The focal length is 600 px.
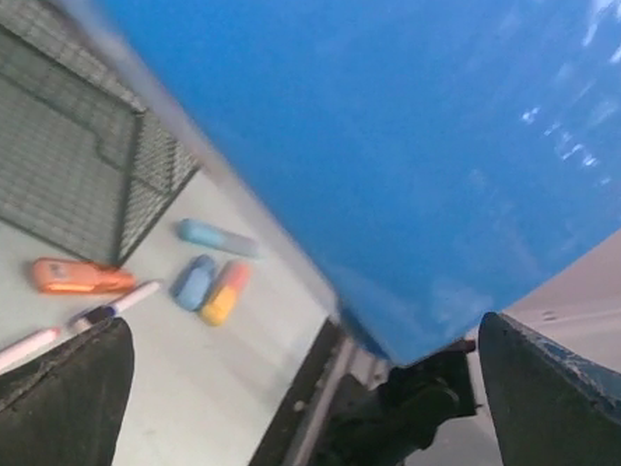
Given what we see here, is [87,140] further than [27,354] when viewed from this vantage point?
Yes

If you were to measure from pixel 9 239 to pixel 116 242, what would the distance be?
0.317 ft

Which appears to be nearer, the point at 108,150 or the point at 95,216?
the point at 95,216

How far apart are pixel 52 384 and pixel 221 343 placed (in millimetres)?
430

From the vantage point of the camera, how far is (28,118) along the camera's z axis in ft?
1.848

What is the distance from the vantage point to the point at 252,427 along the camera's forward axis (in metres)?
0.473

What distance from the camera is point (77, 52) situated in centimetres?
72.9

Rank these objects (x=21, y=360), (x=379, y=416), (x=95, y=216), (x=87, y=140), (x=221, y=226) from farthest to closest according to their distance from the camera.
1. (x=221, y=226)
2. (x=87, y=140)
3. (x=95, y=216)
4. (x=379, y=416)
5. (x=21, y=360)

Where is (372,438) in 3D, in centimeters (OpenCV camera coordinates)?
(5.1, 16.8, 48.5)

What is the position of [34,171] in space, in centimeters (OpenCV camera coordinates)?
(-23.5, -5.2, 51.0)

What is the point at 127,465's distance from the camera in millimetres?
366

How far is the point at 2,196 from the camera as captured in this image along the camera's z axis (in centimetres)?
46.0

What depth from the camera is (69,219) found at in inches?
19.61

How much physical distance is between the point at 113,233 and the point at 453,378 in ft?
1.019

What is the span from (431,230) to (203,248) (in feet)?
1.544

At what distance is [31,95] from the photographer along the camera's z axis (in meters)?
0.593

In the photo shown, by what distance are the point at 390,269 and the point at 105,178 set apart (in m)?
0.466

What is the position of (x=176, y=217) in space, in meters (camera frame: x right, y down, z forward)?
(-0.139, -0.016, 0.625)

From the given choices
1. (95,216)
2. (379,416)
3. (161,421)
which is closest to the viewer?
(161,421)

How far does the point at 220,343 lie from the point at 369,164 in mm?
392

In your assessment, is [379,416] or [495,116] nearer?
[495,116]

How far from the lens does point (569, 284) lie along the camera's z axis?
77.4 cm

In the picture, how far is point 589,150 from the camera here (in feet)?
0.532
